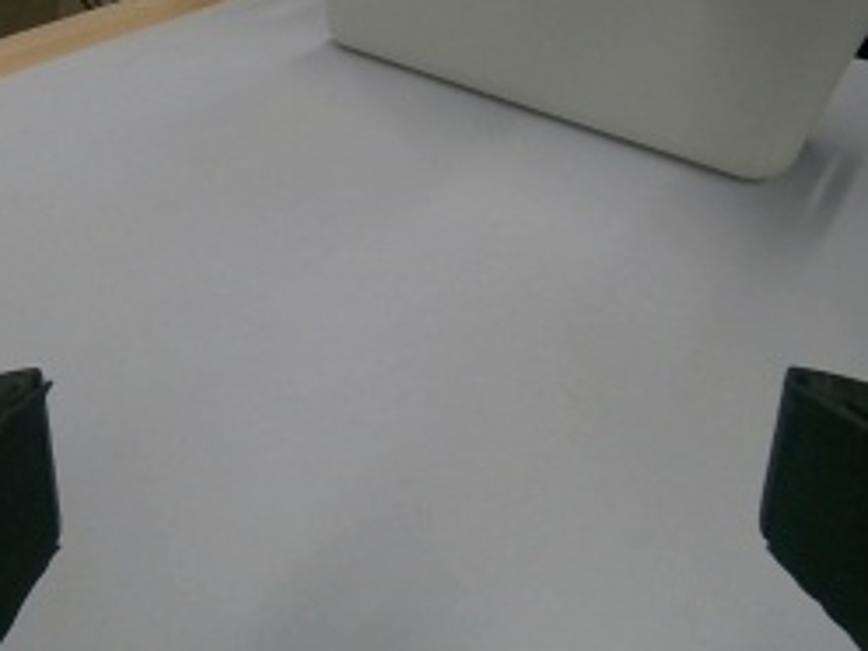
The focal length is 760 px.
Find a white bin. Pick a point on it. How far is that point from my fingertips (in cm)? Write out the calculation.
Where the fingertips would meet: at (394, 404), depth ≈ 11.4 cm
White bin: at (617, 40), depth ≈ 35.0 cm
Ahead = object depth − fingertip depth = 35.0 − 11.4 = 23.6 cm
Right of the fingertips ≈ 12.3 cm
Down from the fingertips ≈ -15.3 cm
Distance = √(ahead² + right² + down²) = √(23.6² + 12.3² + (-15.3)²) = 30.7 cm
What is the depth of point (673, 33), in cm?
33.3
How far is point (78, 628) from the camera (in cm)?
18.6
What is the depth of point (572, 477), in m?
0.226
